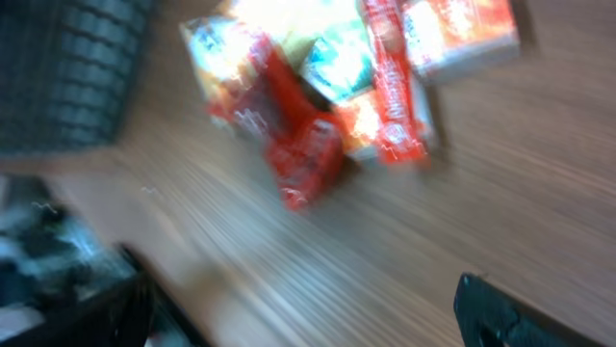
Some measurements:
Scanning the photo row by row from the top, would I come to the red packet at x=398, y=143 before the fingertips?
yes
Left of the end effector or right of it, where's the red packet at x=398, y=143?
right
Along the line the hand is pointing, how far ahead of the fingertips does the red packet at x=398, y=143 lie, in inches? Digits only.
6.5
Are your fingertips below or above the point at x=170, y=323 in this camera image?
above
